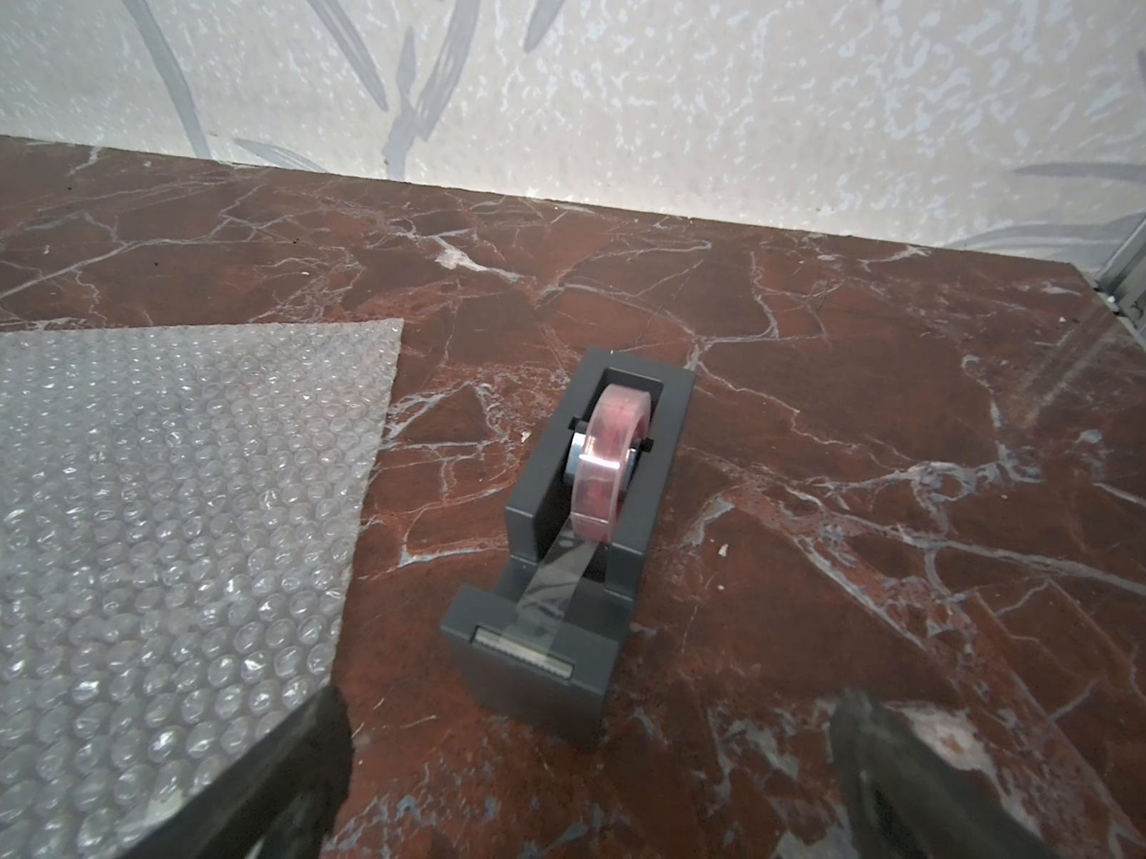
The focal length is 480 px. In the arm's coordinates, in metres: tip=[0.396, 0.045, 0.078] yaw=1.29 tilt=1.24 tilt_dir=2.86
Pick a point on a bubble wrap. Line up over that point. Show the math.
Bubble wrap: at (137, 522)
Spot straight below the gripper: (582, 786)
Gap right in the image ≈ -0.185 m
Gap up in the image ≈ 0.083 m
Image right, in the arm's axes = (cos(yaw), sin(yaw)) = (cos(1.29), sin(1.29)) = (0.277, 0.961)
Image up, in the arm's axes = (-sin(yaw), cos(yaw)) = (-0.961, 0.277)
Move = gap right * image right + gap up * image up = -0.185 * (0.277, 0.961) + 0.083 * (-0.961, 0.277) = (-0.131, -0.155) m
New position = tip + move = (0.396, 0.045) + (-0.131, -0.155) = (0.265, -0.110) m
Distance to move = sqrt((-0.131)^2 + (-0.155)^2) = 0.203 m
Lined up to begin with (within 0.02 m)? 0.203 >= 0.02, so no
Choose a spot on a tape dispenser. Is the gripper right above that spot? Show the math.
Tape dispenser: at (568, 564)
Spot straight below the gripper: (582, 786)
Gap right in the image ≈ -0.005 m
Gap up in the image ≈ 0.038 m
Image right, in the arm's axes = (cos(yaw), sin(yaw)) = (cos(1.29), sin(1.29)) = (0.277, 0.961)
Image up, in the arm's axes = (-sin(yaw), cos(yaw)) = (-0.961, 0.277)
Move = gap right * image right + gap up * image up = -0.005 * (0.277, 0.961) + 0.038 * (-0.961, 0.277) = (-0.038, 0.006) m
New position = tip + move = (0.396, 0.045) + (-0.038, 0.006) = (0.358, 0.051) m
Distance to move = sqrt((-0.038)^2 + 0.006^2) = 0.038 m
Lined up (within 0.02 m)? 0.038 >= 0.02, so no
